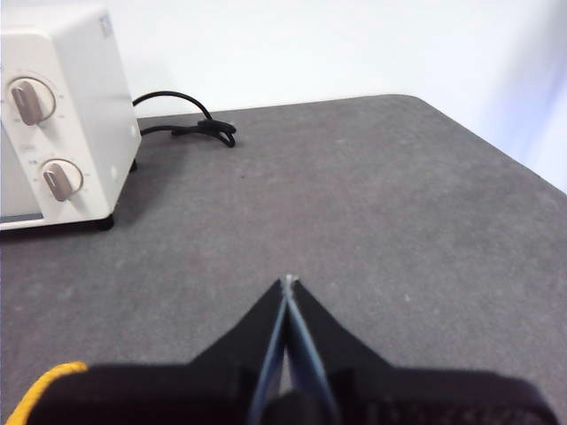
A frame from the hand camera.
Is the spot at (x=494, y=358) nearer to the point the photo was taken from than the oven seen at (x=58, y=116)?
Yep.

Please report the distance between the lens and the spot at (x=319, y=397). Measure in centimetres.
8.0 centimetres.

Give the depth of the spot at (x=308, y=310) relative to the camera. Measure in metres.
0.105 metres.

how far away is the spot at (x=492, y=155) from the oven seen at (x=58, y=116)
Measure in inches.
21.2 inches.

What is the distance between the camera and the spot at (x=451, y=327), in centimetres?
31.7 centimetres.

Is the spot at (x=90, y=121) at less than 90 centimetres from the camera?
Yep.

